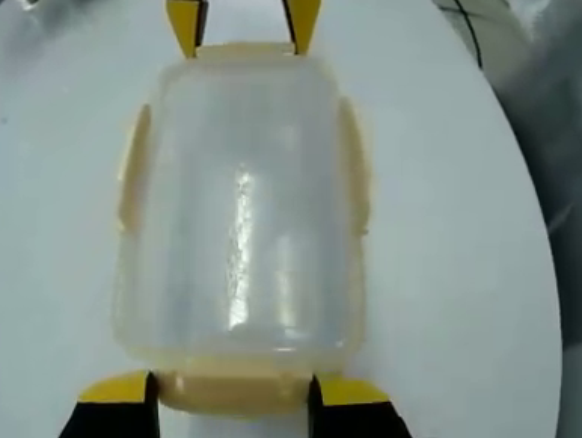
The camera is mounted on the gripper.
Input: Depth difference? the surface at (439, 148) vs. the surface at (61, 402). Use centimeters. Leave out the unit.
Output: 8.1
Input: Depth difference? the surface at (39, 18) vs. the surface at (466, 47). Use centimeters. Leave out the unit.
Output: 10.5
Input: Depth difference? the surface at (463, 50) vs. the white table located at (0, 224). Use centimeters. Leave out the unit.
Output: 7.7
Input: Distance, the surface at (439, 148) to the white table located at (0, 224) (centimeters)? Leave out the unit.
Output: 43.1
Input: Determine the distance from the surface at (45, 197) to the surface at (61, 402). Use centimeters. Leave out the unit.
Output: 19.1
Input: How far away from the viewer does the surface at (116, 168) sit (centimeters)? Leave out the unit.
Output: 24.8
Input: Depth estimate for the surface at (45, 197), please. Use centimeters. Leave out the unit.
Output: 23.9
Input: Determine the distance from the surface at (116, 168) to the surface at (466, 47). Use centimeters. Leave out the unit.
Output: 41.4
